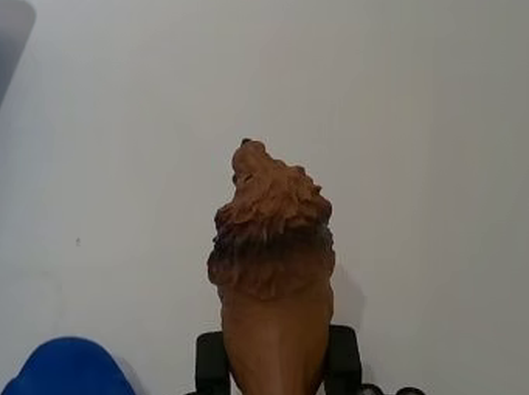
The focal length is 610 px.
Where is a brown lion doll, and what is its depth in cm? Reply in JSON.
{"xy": [272, 259], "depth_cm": 15.4}
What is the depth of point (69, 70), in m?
0.272
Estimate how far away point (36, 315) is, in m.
0.218
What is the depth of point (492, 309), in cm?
21.2
